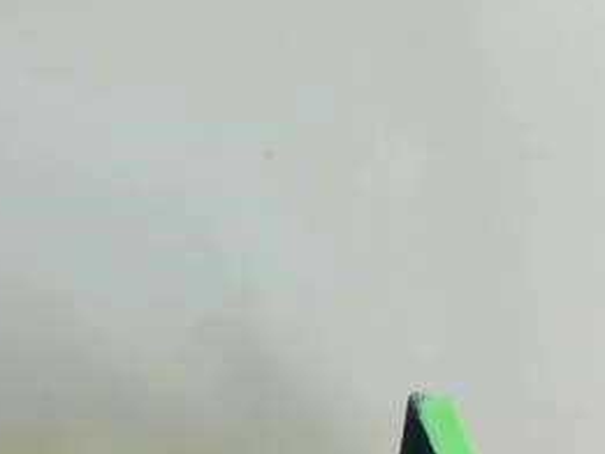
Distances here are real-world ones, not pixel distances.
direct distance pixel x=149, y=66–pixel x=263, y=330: 9.0 centimetres.
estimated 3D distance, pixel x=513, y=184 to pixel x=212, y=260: 11.1 centimetres.
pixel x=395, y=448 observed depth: 26.8 centimetres.
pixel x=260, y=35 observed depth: 27.0 centimetres.
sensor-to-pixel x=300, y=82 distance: 27.2 centimetres.
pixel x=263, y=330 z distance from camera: 25.9 centimetres.
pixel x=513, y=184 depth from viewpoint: 29.2 centimetres.
